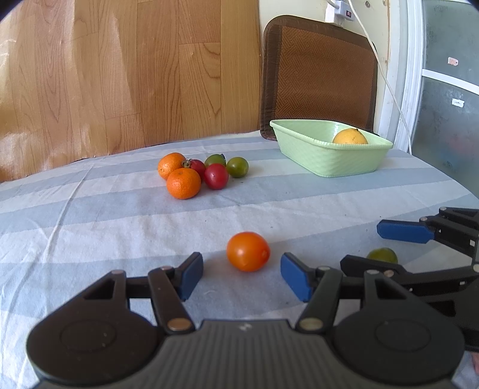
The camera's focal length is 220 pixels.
Prompt: How much distance lies between the orange tomato at (248, 251) and the brown woven mat at (317, 77), point to point? In inches, please. Just the number.
Response: 20.0

Prompt: Tell me how wide the orange tomato is. In inches, please. Just the number.
Response: 1.2

Prompt: Which sits closer to the camera, the brown woven mat or the orange tomato, in this frame?
Response: orange tomato

